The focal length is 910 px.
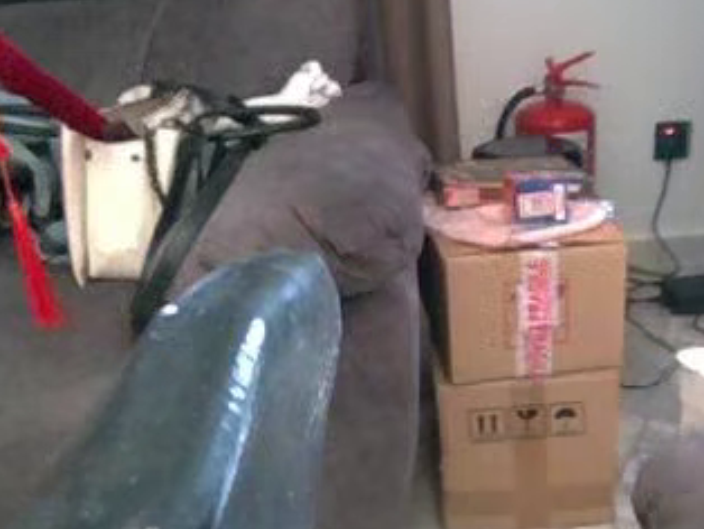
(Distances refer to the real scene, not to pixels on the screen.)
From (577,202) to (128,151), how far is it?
0.54m

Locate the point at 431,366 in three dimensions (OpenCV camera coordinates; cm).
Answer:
(10.5, 13.4, 117.8)

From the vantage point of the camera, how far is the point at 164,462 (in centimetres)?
6.3

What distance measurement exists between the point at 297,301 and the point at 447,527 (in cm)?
119.6

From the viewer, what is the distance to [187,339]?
7.3cm

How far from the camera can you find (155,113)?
3.558 ft

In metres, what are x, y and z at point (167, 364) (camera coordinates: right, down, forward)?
(-0.014, 0.008, 0.071)

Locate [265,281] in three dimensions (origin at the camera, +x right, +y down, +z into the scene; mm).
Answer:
(-8, 2, 83)

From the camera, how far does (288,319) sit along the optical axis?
8.1 centimetres

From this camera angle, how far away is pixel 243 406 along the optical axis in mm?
67

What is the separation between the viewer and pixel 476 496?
3.903 ft

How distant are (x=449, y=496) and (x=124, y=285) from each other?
0.50 m

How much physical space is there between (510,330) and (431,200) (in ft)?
0.74

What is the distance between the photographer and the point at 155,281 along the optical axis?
90.0cm

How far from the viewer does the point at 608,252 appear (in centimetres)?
107.4

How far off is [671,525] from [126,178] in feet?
2.45

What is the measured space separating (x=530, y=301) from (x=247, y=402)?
105.3cm

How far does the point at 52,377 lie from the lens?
0.94 metres
